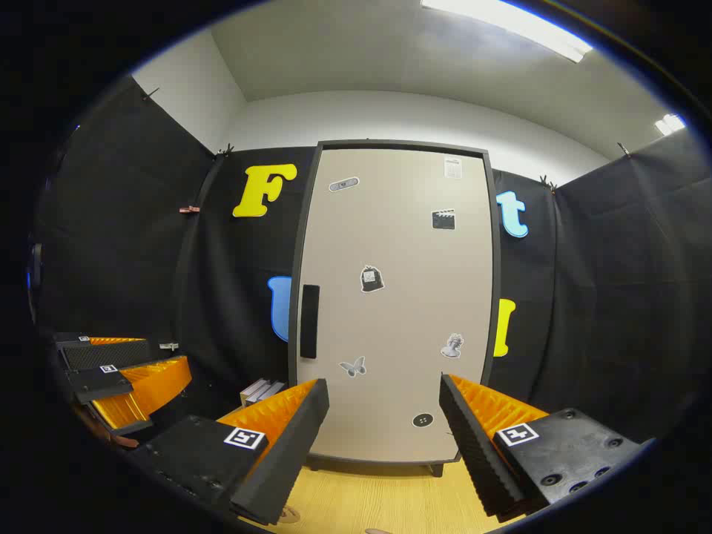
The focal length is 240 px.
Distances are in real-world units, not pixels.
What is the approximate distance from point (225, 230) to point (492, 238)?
1062 millimetres

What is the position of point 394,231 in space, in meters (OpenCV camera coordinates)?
(0.070, -0.074, 0.432)

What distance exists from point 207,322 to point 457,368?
3.327ft

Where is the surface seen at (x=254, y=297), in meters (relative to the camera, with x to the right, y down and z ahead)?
(-0.429, 0.142, 0.929)

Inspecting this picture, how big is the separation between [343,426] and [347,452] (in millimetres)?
97

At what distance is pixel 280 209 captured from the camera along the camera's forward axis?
1.002 metres

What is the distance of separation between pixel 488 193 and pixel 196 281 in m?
1.173

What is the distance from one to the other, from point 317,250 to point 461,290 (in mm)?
283

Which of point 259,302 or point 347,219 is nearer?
point 347,219

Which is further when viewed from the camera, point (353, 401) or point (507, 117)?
point (507, 117)

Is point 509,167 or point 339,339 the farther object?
point 509,167

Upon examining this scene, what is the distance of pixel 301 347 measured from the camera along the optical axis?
423mm

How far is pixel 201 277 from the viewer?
0.944 meters

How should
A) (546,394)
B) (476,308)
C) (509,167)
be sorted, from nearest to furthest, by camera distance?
(476,308) → (546,394) → (509,167)

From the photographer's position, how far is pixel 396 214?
17.16 inches

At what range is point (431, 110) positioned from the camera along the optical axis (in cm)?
125.8

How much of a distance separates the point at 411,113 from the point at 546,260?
132.2 cm

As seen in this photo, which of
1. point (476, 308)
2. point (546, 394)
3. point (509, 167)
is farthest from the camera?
point (509, 167)

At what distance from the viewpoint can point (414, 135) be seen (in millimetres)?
1199

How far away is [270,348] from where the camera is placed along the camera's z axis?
0.906 meters

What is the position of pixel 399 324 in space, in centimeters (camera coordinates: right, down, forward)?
(7.6, 11.6, 40.8)

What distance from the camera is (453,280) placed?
405 mm

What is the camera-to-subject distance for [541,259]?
3.067 ft
